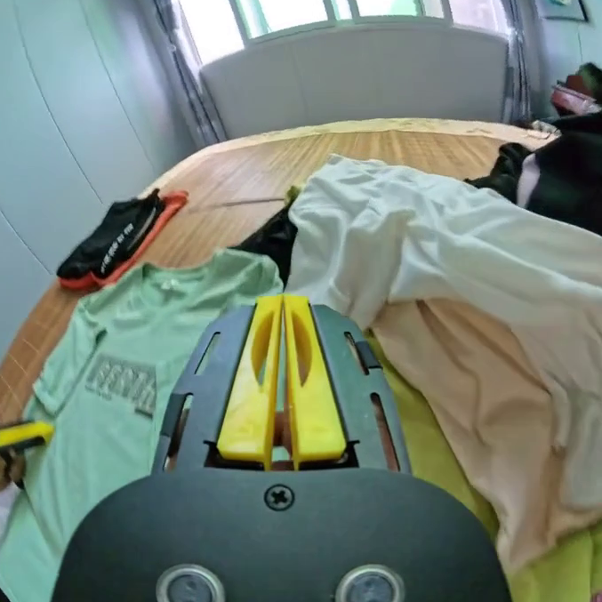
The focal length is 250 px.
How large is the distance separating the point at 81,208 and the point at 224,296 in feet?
4.97

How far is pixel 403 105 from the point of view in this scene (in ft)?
4.46

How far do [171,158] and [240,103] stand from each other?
73.3cm

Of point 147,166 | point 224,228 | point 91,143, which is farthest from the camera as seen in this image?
point 147,166

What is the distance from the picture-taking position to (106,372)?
0.32 meters

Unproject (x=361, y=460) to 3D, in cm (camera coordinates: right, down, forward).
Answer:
(1.6, 4.1, 5.6)

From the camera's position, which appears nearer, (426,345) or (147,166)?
(426,345)

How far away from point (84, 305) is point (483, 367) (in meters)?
0.71

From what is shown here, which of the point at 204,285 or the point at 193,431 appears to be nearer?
the point at 193,431

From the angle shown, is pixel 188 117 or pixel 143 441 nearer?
pixel 143 441

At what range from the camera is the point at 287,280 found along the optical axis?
34.0 cm

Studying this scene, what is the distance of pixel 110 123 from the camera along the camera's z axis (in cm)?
112.4

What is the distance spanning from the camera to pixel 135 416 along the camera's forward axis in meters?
0.26

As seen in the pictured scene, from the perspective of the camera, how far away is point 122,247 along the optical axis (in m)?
0.53

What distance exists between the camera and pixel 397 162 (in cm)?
61.2

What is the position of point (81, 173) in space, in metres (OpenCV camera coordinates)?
(-1.320, -0.800, 1.031)

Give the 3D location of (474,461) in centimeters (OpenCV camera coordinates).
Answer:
(14.9, 13.2, 15.2)

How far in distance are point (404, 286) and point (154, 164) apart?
210.8cm

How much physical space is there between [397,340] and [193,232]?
0.51m

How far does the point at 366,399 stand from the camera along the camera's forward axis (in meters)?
0.07

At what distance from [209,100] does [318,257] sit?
2.18 meters

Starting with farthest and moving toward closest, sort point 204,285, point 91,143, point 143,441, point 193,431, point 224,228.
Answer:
1. point 91,143
2. point 224,228
3. point 204,285
4. point 143,441
5. point 193,431

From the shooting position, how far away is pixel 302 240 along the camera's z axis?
33.3 centimetres
